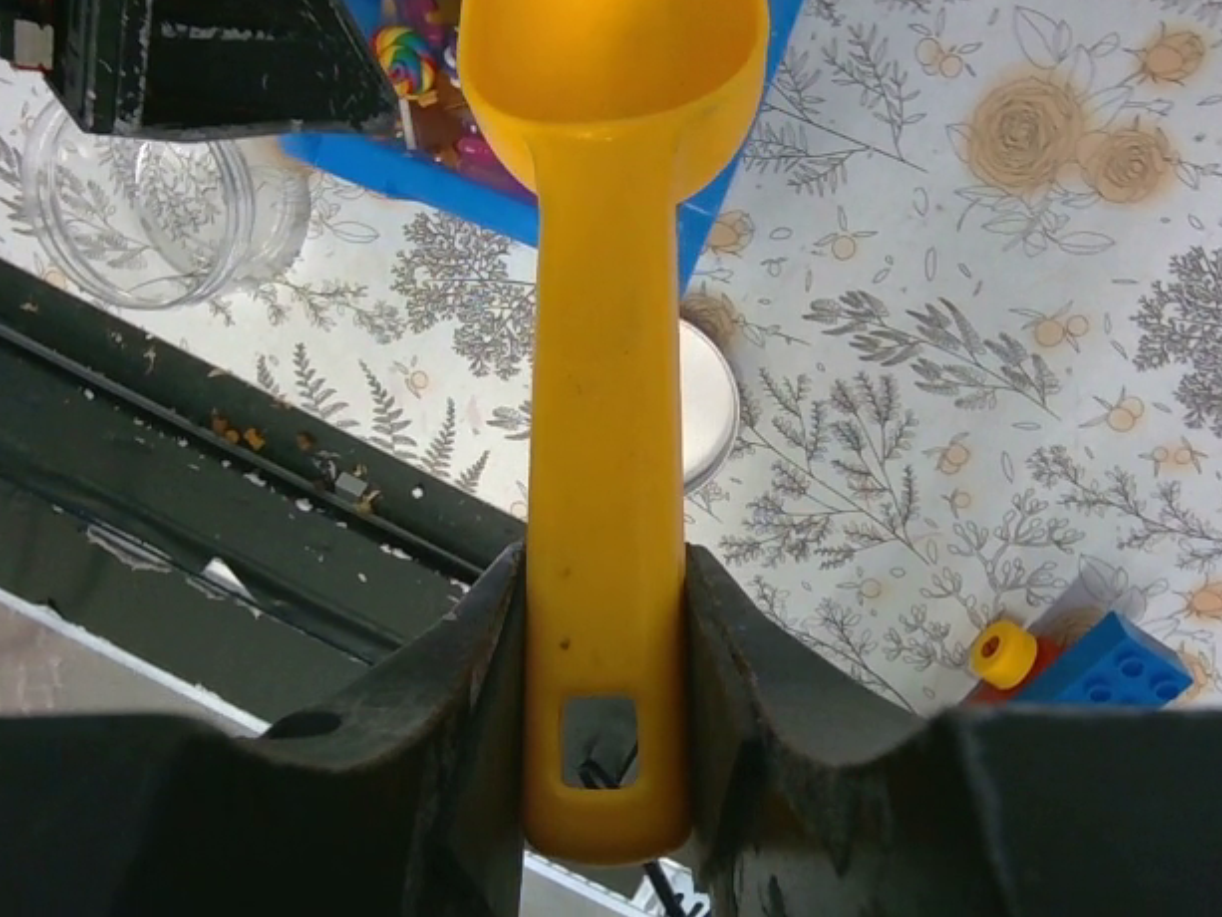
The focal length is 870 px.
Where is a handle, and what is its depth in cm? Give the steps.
Pixel: (607, 525)
Endpoints: (606, 136), (606, 864)
Apparent size = 864 - 136 = 728 px
True size ≈ 9.5 cm
Depth = focal length * true size / apparent size = 870 * 9.5 / 728 = 11.4 cm
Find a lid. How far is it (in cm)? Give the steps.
Pixel: (706, 375)
Endpoints: (708, 340), (713, 478)
Apparent size = sqrt((713 - 708)^2 + (478 - 340)^2) = 138 px
True size ≈ 5.9 cm
Depth = focal length * true size / apparent size = 870 * 5.9 / 138 = 37.2 cm
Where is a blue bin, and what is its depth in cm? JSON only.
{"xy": [371, 164], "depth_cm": 30.7}
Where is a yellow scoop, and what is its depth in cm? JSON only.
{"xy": [607, 50], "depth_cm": 12.1}
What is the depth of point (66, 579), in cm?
42.6
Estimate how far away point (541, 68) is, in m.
0.12
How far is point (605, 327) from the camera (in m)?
0.12
